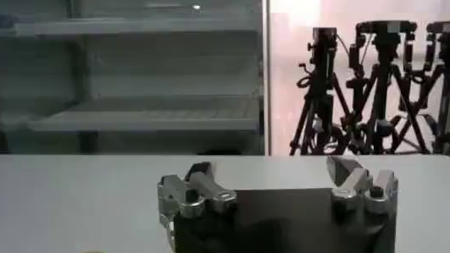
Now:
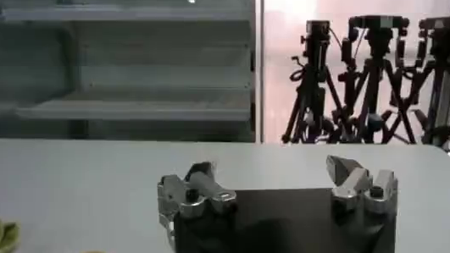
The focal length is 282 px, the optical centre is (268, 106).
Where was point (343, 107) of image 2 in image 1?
[351, 113]
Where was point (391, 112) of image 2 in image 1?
[401, 117]
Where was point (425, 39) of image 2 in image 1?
[433, 43]
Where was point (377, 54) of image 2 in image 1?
[385, 59]
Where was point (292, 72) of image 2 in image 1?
[299, 78]
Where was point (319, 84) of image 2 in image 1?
[327, 91]
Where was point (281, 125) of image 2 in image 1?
[289, 132]
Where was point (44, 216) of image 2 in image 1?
[59, 237]
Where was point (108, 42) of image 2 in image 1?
[116, 53]
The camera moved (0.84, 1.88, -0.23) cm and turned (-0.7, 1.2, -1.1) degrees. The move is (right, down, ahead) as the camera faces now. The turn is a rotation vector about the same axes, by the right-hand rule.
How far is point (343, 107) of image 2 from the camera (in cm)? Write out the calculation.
Same point in image 1: (351, 113)
Lens distortion: small
Without the rotation = (351, 113) rotated by (0.7, -1.2, 1.1) degrees = (344, 111)
Disparity in y = 111 - 107 = 4 px, too small to triangulate
Estimated depth ≈ 117.6 cm
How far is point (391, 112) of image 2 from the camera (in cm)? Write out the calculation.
Same point in image 1: (401, 117)
Lens distortion: small
Without the rotation = (401, 117) rotated by (0.7, -1.2, 1.1) degrees = (394, 116)
Disparity in y = 116 - 112 = 4 px, too small to triangulate
Estimated depth ≈ 129.1 cm
